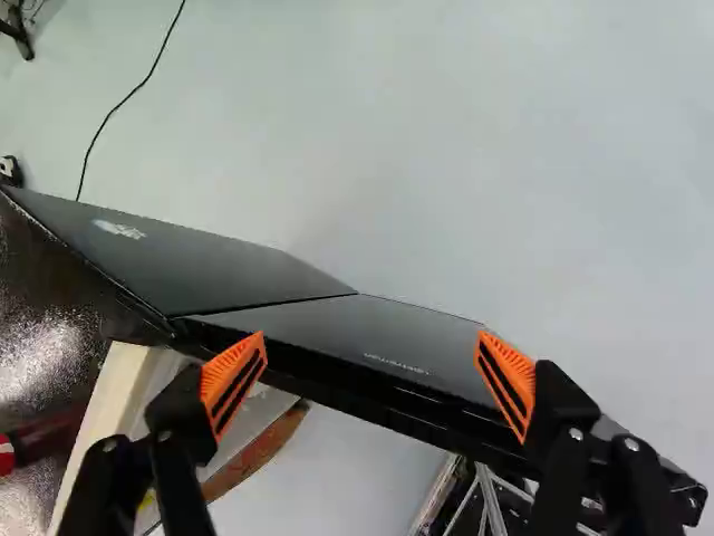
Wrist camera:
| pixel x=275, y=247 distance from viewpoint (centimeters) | 114.8 |
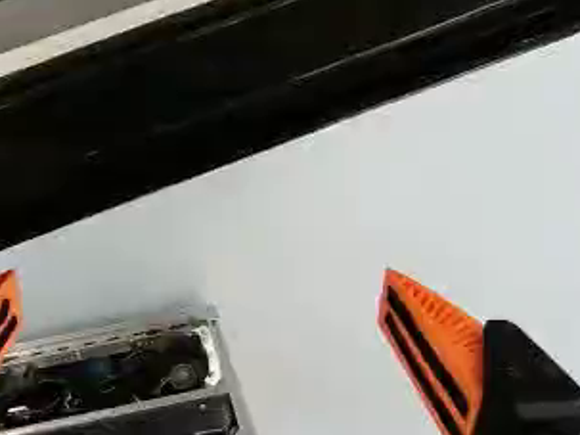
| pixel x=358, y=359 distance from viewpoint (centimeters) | 114.0 |
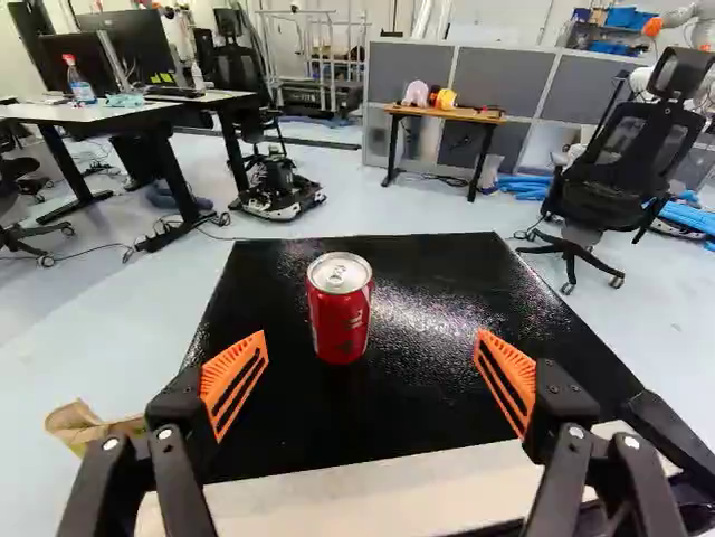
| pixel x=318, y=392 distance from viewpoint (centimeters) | 25.5 |
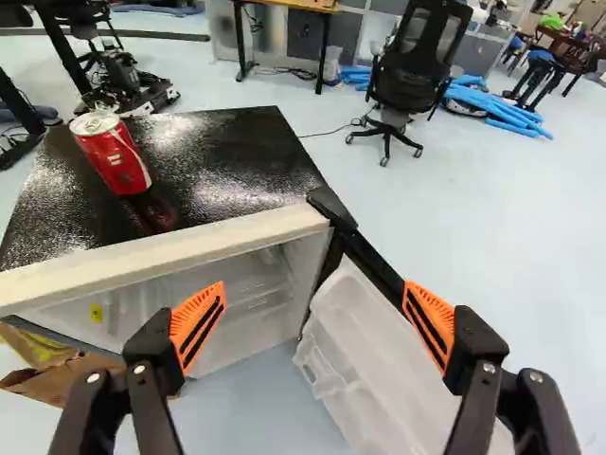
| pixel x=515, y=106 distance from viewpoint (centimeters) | 269.5 |
